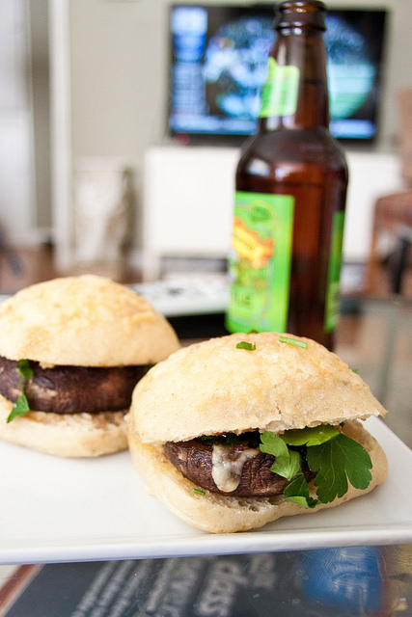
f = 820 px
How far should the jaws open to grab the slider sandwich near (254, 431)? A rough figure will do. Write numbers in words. ten centimetres
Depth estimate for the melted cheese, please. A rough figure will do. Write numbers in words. thirty-two centimetres
